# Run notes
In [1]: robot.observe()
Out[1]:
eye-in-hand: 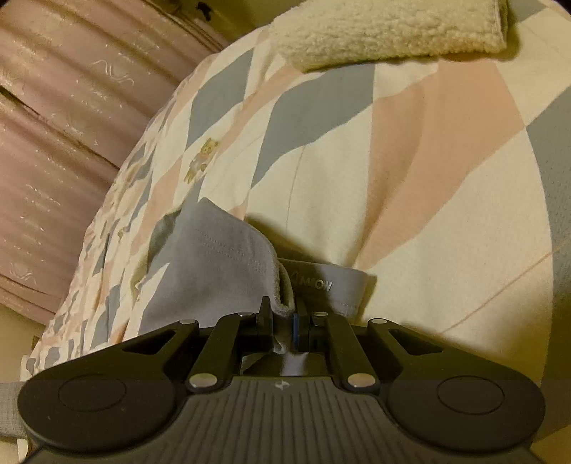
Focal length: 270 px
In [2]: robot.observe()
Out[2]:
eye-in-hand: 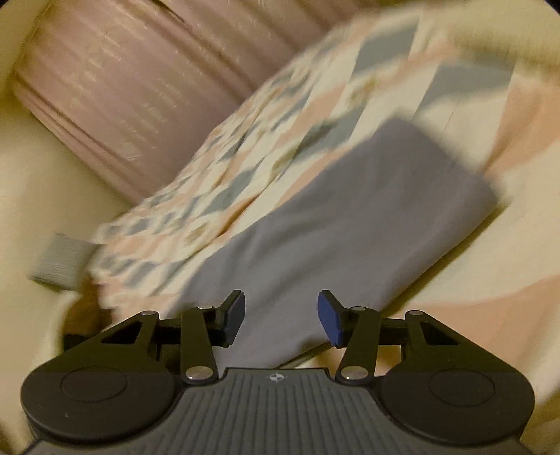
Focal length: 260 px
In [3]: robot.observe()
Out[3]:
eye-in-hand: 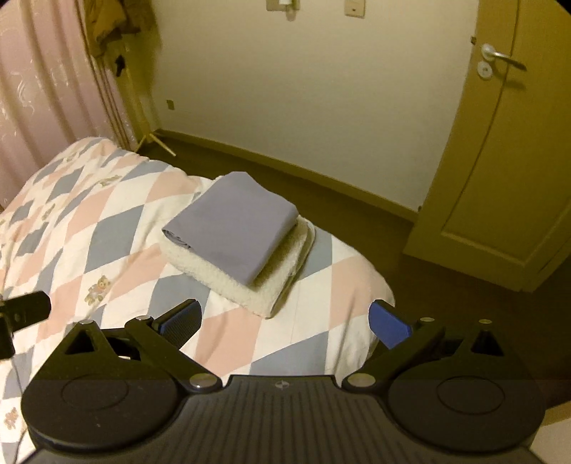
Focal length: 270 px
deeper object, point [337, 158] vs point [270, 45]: point [337, 158]
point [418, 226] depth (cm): 102.7
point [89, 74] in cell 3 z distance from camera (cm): 110.7
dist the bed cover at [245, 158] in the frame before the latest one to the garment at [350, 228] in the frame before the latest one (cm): 47.1
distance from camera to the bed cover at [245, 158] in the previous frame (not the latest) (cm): 61.4
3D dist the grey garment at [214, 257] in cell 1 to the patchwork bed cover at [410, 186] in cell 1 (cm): 13.3
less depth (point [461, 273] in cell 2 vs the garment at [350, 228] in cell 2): point [461, 273] in cell 2
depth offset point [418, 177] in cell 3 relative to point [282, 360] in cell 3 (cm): 75.6
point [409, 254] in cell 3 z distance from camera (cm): 116.4
